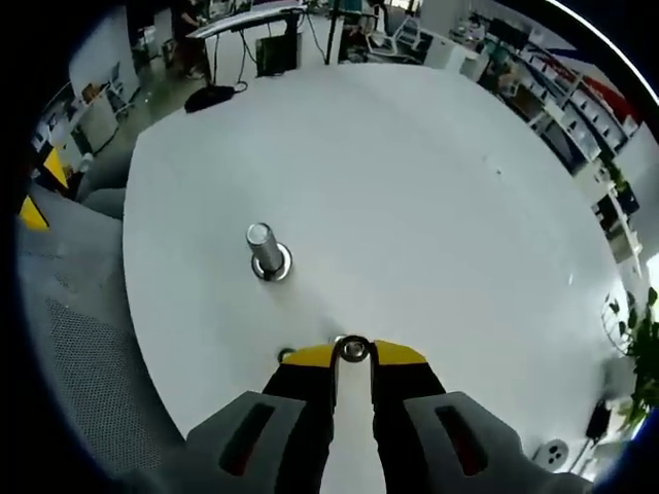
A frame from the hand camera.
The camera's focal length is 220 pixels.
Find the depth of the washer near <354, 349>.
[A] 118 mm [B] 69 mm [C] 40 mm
A
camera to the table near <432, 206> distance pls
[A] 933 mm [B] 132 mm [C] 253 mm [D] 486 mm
C
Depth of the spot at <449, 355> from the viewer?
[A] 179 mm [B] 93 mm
A
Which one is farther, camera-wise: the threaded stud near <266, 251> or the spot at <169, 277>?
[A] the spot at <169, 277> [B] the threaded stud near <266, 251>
A
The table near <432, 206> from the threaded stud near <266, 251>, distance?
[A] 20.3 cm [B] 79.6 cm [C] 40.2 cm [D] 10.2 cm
A
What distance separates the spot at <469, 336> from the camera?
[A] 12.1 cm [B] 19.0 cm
B
